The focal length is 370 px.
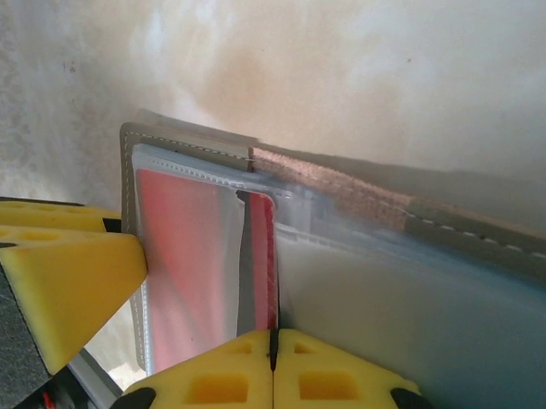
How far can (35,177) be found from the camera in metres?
0.24

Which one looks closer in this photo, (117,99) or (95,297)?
(95,297)

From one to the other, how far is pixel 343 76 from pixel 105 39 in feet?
0.34

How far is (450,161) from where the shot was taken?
61 mm

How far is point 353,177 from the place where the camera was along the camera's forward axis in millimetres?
74

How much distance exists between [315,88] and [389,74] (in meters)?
0.02

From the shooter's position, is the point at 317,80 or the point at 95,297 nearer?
the point at 317,80

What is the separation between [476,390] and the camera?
63mm

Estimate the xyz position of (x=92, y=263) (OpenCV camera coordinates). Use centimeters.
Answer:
(-5.1, 1.7, 10.2)

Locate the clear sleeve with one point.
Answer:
(374, 291)

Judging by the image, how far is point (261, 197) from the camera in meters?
0.09

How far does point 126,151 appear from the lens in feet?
0.42

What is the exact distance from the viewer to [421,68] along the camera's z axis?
6.2cm

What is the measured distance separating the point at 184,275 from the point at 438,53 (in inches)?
3.53

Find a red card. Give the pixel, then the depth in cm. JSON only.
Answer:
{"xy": [265, 263], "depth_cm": 8.9}

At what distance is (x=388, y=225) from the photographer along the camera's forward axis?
68 millimetres

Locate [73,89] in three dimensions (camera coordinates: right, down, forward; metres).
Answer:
(-0.090, -0.052, 0.163)

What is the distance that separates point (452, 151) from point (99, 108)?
5.42 inches

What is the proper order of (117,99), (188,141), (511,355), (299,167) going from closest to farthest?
(511,355) < (299,167) < (188,141) < (117,99)
